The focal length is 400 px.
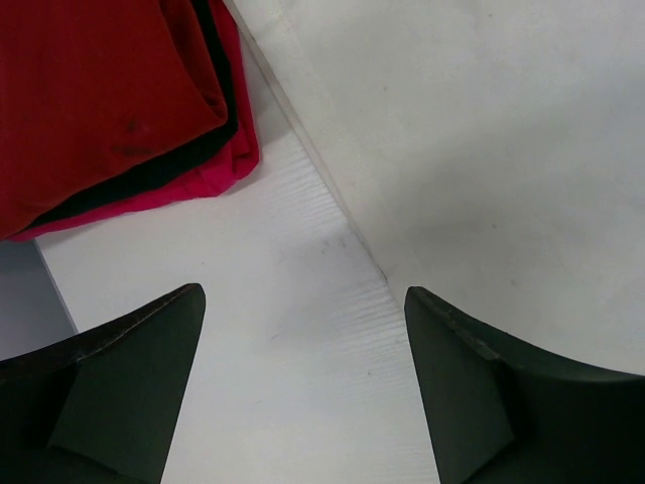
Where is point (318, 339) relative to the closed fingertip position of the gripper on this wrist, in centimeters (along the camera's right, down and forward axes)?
(0.6, 3.9, 9.5)

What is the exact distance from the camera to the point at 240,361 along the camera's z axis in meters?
0.269

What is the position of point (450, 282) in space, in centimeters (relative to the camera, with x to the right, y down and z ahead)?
(7.0, 1.8, 20.9)

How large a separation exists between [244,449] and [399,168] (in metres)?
0.226

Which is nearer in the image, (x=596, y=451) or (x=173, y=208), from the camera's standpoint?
(x=596, y=451)

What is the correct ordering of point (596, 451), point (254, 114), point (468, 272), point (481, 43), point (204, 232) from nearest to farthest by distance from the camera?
point (596, 451) < point (481, 43) < point (468, 272) < point (254, 114) < point (204, 232)

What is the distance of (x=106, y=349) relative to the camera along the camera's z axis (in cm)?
8.5

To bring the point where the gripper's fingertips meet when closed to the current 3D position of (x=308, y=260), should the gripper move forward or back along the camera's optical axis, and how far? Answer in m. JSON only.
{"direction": "forward", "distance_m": 0.085}

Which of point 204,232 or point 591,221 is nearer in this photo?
point 591,221

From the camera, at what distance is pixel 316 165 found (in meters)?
0.220

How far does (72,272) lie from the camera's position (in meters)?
0.306

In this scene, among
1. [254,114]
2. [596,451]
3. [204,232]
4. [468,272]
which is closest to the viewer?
[596,451]

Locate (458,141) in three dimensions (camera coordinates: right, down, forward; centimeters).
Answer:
(6.9, -5.2, 19.3)

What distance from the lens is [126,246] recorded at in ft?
0.921

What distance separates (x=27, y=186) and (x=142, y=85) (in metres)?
0.085

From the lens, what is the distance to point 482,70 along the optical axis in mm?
183

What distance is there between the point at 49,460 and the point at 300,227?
17.5 cm

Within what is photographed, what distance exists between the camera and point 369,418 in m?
0.244

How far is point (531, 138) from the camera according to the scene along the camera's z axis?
0.596 feet

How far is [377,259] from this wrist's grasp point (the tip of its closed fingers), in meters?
0.081

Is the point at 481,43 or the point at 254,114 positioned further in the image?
the point at 254,114

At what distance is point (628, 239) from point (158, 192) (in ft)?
0.799

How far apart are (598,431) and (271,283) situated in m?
0.204

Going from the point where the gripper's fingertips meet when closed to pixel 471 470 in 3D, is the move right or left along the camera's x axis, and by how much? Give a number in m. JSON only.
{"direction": "right", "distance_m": 0.041}

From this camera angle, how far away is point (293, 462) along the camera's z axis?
0.272 metres

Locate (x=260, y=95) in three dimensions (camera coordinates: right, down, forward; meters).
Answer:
(-0.033, -0.087, 0.222)

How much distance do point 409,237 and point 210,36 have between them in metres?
0.143
